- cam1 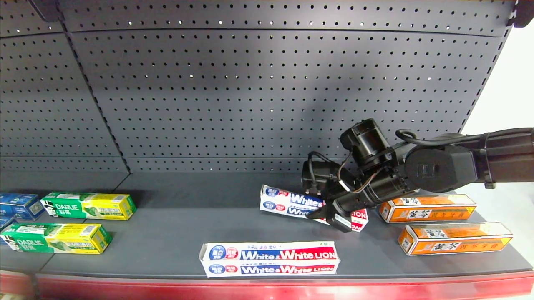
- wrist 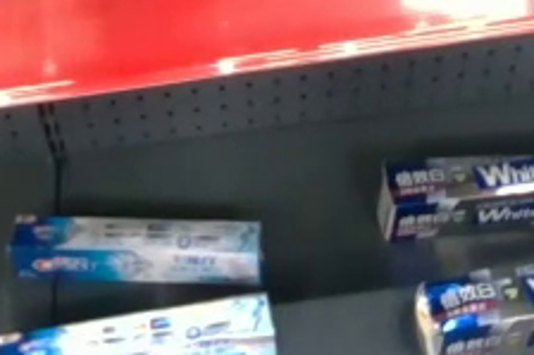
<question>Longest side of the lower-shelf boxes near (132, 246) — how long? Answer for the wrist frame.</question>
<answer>about 19.3 centimeters</answer>
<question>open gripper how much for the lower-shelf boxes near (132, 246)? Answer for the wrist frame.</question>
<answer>about 4.7 centimeters</answer>
